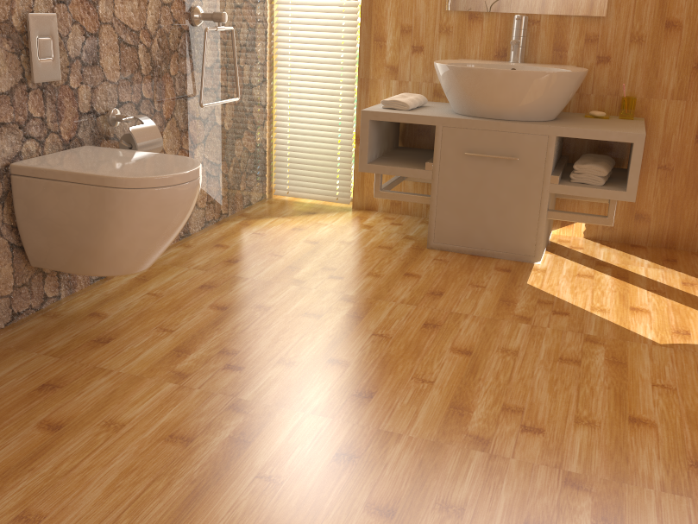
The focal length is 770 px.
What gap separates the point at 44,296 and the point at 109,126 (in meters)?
0.63

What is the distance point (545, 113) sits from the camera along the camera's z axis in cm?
309

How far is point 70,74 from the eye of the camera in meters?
2.43

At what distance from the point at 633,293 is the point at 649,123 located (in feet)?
2.91

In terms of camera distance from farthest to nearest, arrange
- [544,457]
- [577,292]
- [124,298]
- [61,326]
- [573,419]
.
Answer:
[577,292]
[124,298]
[61,326]
[573,419]
[544,457]

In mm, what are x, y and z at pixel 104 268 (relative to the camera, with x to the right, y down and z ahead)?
(-735, 18, 2297)

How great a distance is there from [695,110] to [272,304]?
2.01 metres

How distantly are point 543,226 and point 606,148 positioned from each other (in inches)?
23.4

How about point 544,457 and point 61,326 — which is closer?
point 544,457

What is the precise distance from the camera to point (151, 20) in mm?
2805

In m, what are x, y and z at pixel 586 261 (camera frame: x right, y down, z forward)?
(1.00, 0.00, 3.24)

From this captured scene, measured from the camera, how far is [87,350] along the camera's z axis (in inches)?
88.2

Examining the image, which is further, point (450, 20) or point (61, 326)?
point (450, 20)

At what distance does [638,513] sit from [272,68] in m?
2.85

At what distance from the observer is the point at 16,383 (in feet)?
6.68

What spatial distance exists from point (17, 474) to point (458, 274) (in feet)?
5.97

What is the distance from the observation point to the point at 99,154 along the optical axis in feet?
7.90

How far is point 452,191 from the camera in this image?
3207mm

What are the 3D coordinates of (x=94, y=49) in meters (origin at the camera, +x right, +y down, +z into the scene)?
(-0.85, -0.71, 2.53)

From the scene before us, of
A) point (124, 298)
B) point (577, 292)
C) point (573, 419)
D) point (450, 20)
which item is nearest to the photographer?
point (573, 419)

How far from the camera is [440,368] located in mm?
2227

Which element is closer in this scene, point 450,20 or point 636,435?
point 636,435

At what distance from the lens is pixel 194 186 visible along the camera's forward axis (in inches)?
89.6
